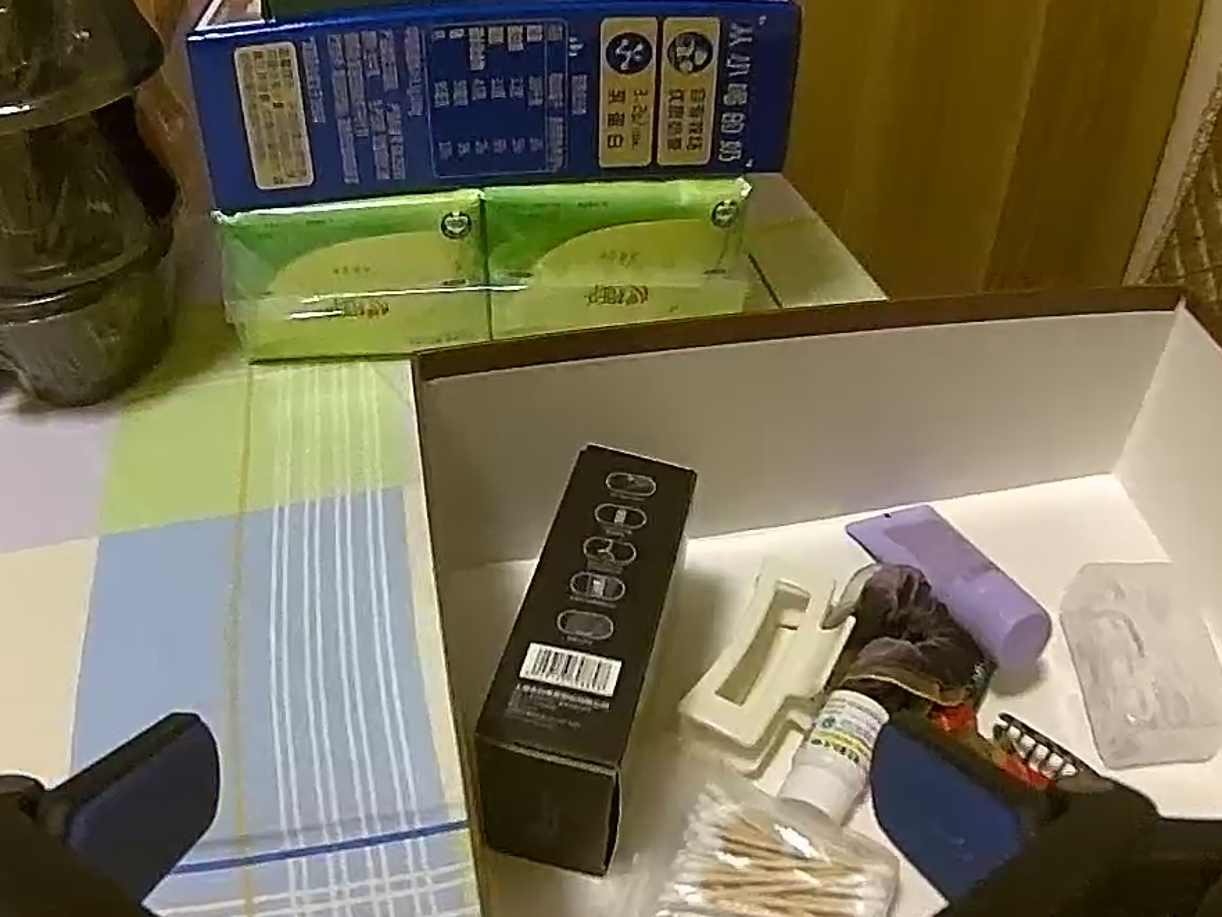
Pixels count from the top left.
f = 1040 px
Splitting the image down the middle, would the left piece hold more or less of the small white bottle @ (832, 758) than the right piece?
less

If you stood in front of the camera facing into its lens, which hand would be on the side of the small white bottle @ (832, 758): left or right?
left

